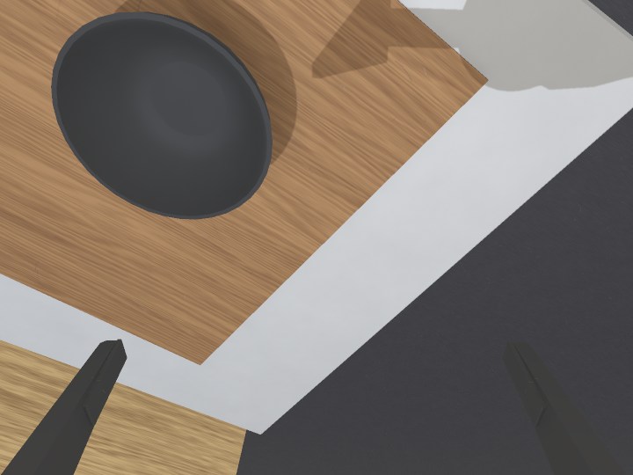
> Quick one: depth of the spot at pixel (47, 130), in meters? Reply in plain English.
From the lens, the spot at pixel (47, 130) is about 0.329 meters away.
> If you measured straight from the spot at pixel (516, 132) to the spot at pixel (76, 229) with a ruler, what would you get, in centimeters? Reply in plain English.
A straight line from the spot at pixel (516, 132) to the spot at pixel (76, 229) would be 36.3 centimeters long.
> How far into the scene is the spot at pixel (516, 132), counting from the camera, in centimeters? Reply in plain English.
The camera is separated from the spot at pixel (516, 132) by 29.5 centimeters.
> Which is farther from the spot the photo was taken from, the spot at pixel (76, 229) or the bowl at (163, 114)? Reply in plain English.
Seen from the camera, of the spot at pixel (76, 229) and the bowl at (163, 114) the further one is the spot at pixel (76, 229).
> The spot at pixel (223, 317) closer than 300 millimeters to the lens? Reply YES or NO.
NO
